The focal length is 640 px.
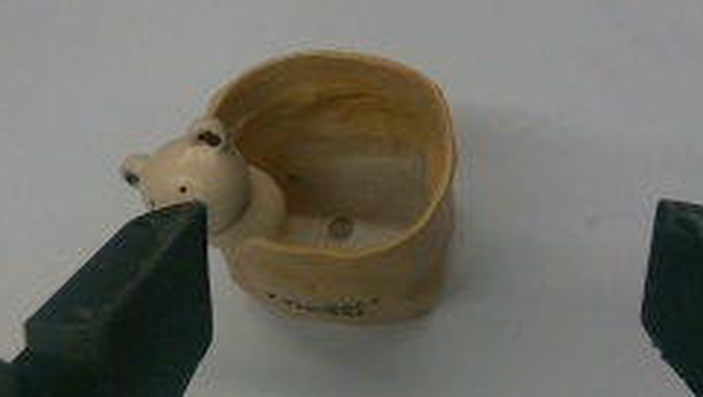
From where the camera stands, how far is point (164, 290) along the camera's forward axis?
0.267 ft

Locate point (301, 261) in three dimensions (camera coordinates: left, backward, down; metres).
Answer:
(0.013, -0.169, 0.017)

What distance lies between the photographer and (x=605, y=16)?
0.271 metres

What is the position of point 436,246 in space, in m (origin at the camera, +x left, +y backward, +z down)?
(-0.026, -0.191, 0.015)

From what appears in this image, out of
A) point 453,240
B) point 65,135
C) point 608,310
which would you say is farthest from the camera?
point 65,135

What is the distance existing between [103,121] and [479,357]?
7.85 inches

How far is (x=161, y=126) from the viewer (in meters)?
0.290

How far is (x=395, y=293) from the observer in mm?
196

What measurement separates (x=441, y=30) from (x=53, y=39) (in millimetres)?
196

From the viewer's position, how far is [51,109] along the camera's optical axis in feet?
1.006

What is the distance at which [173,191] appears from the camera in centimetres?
15.5

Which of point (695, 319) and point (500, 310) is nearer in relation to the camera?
point (695, 319)

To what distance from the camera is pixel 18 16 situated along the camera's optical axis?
13.31 inches

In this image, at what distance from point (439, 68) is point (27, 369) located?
232 millimetres

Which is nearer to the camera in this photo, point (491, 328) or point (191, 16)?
point (491, 328)

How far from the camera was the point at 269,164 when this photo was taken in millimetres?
230

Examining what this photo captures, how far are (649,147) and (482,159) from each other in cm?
6.4

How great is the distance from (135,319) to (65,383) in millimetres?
10

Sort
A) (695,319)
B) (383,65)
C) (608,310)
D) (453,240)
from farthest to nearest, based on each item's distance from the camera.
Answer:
(453,240) → (608,310) → (383,65) → (695,319)

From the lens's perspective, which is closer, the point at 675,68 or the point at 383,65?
the point at 383,65

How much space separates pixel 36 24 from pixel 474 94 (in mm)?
230

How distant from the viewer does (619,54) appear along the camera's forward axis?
0.262 m

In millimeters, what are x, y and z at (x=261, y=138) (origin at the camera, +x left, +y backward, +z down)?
(30, -215, -20)
